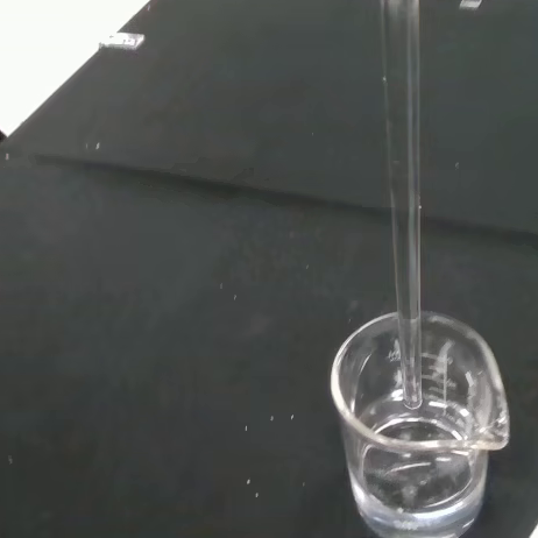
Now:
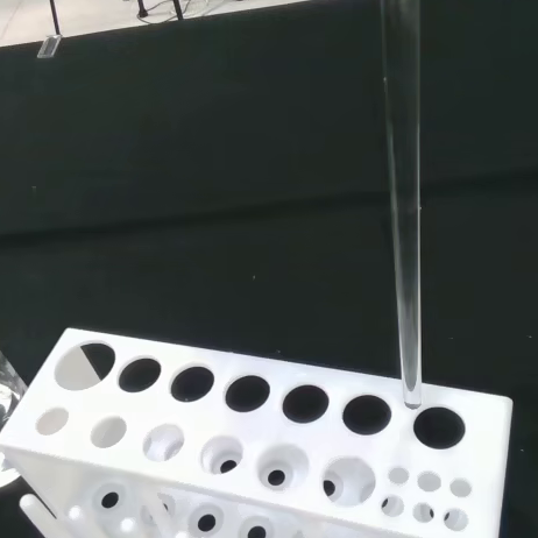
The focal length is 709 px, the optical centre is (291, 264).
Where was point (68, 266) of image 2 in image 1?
[500, 281]
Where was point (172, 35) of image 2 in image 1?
out of view
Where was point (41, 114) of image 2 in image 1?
[462, 82]
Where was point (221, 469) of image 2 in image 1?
out of view
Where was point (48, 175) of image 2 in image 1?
[472, 159]
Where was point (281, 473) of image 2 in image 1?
out of view
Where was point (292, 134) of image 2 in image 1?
out of view
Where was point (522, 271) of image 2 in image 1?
out of view
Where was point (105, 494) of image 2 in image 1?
out of view
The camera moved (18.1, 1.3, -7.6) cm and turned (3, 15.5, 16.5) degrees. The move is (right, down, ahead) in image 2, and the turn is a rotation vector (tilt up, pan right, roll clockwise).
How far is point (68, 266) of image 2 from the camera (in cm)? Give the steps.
Match in image 1: (500, 281)
Lens distortion: small
With the camera's turn undone = (500, 281) rotated by (-3, -15.5, -16.5) degrees = (307, 286)
Disparity in x = 307 - 68 = 239 px
Pixels from centre = 307 - 291 = 16 px
Depth = (focal length * move right - pixels from centre * move ahead) / disparity = (709 * 18.1 - 16 * (-7.6)) / 239 = (12832.9 - (-121.6)) / 239 = 12954.5 / 239 = 54.2 cm
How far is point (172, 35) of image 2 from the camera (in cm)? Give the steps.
Match in image 1: out of view, so can't triangulate
Depth by eye ≈ 78.2 cm
